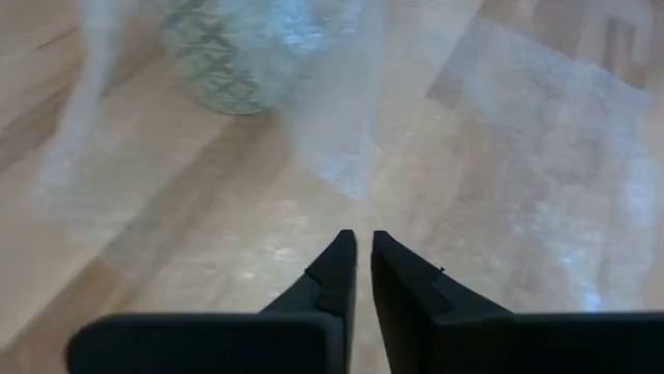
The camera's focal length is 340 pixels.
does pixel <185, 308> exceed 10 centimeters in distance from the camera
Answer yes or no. yes
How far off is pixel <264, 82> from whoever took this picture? 21.5 centimeters
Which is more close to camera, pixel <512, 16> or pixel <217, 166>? pixel <217, 166>
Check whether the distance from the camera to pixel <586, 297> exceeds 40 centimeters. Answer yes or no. no
